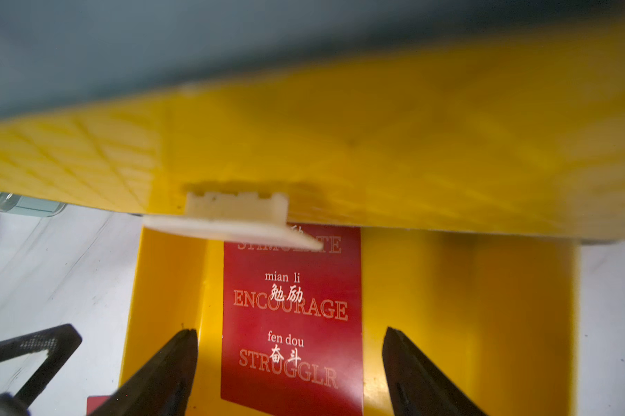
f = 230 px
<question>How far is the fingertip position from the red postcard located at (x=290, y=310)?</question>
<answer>about 6.1 centimetres</answer>
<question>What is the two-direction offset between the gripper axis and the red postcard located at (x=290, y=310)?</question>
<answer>left 0.2 centimetres and down 3.7 centimetres</answer>
